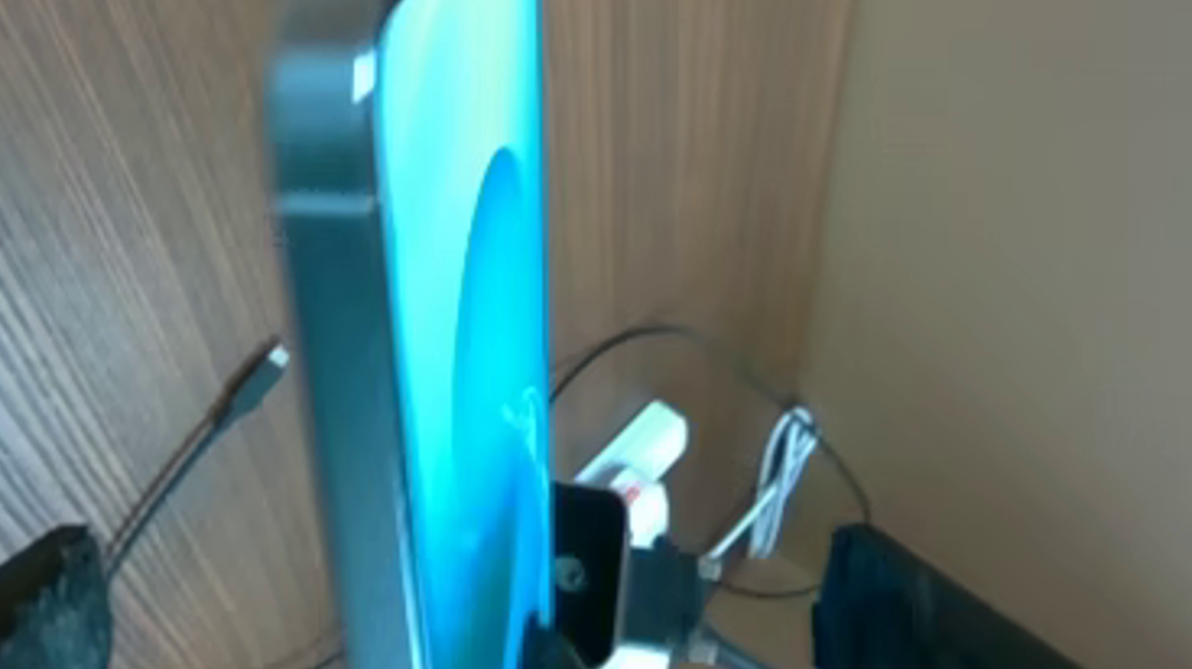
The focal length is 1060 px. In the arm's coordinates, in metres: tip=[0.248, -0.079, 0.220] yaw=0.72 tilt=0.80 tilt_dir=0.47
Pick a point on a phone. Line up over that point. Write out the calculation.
Phone: pixel (401, 108)
Spot straight below the gripper: (449, 571)
Offset right in the picture ≈ 0.001 m
Offset up in the picture ≈ 0.047 m
Picture right, in the arm's axes = (cos(yaw), sin(yaw)) = (cos(0.72), sin(0.72)) = (0.752, 0.659)
Picture up, in the arm's axes = (-sin(yaw), cos(yaw)) = (-0.659, 0.752)
Move = offset right × picture right + offset up × picture up = 0.001 × (0.752, 0.659) + 0.047 × (-0.659, 0.752) = (-0.030, 0.036) m
Goal = tip + move = (0.248, -0.079) + (-0.030, 0.036) = (0.218, -0.043) m
Length of the move = √((-0.030)² + 0.036²) = 0.047 m
Lined up already (within 0.02 m)? 0.047 ≥ 0.02, so no
